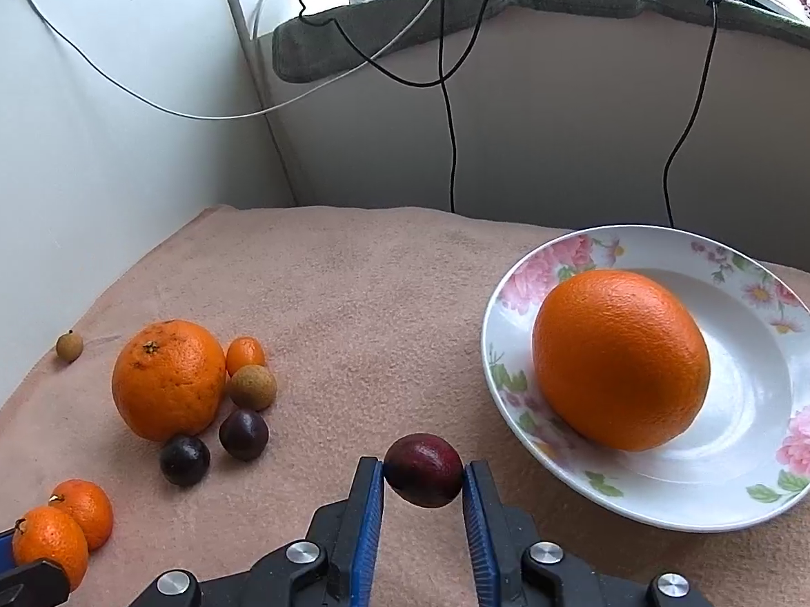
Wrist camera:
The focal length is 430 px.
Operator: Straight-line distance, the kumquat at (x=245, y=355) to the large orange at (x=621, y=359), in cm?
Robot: 19.6 centimeters
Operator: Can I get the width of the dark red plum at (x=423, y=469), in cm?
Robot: 2.3 centimeters or so.
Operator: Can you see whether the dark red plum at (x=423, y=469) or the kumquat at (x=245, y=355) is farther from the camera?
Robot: It's the kumquat.
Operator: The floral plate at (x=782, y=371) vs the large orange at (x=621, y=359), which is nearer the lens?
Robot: It's the large orange.
